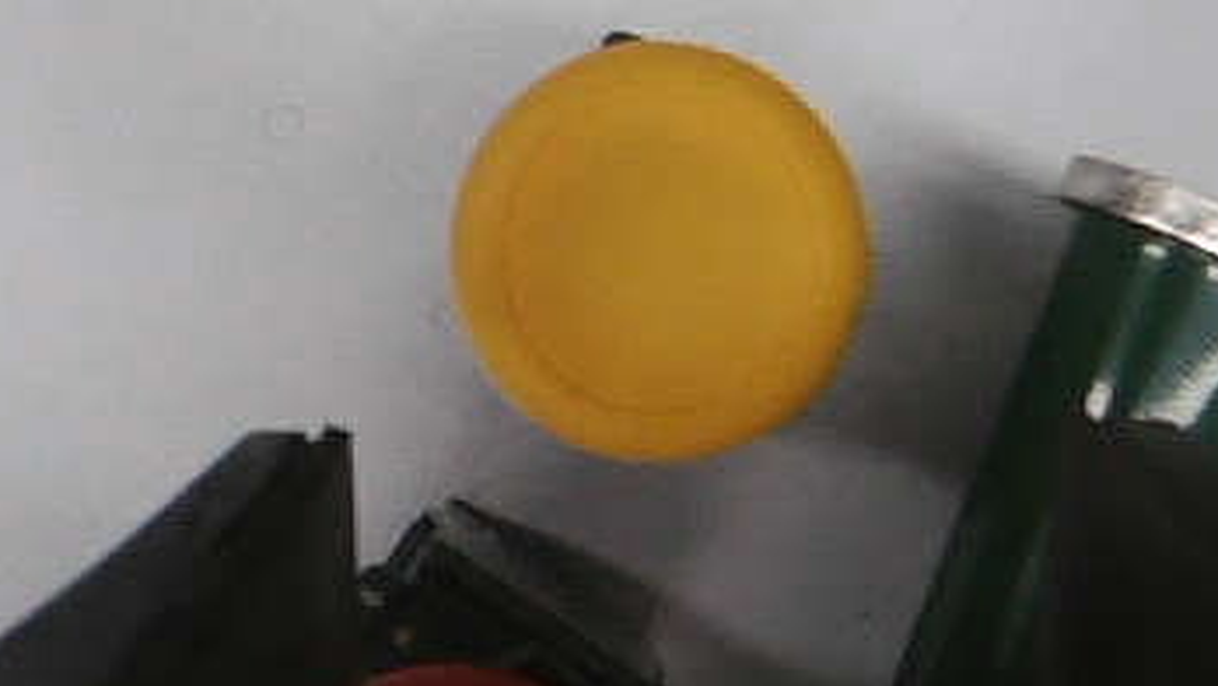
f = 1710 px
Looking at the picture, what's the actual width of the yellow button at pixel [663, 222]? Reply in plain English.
For the yellow button at pixel [663, 222], the width is 3.8 centimetres.

